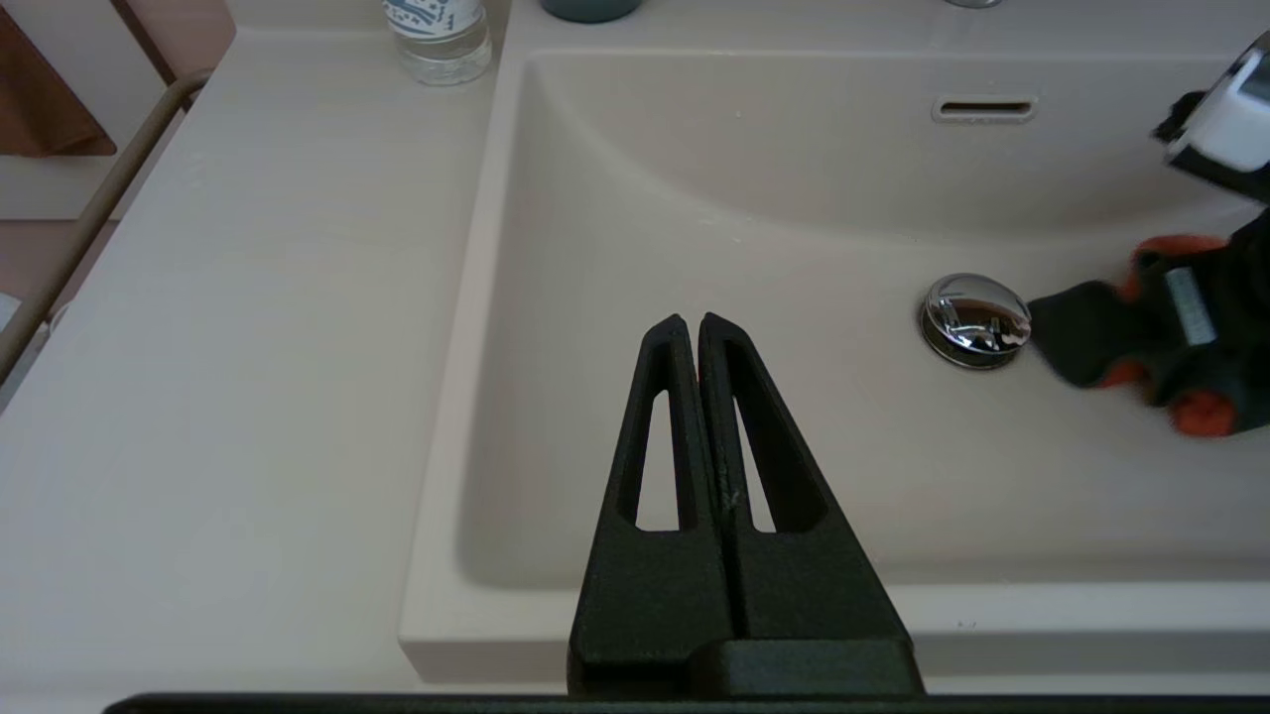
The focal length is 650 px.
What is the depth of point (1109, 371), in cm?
40.2
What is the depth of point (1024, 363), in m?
0.432
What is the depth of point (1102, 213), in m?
0.478
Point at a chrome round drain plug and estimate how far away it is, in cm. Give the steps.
Pixel: (976, 319)
Opposite edges: (924, 297), (1023, 346)
Size in pixels = √((1023 − 924)² + (346 − 297)²) = 110 px
Physical size ≈ 7.0 cm
Distance from the camera = focal length × physical size / size in pixels = 650 × 7.0 / 110 = 41.4 cm
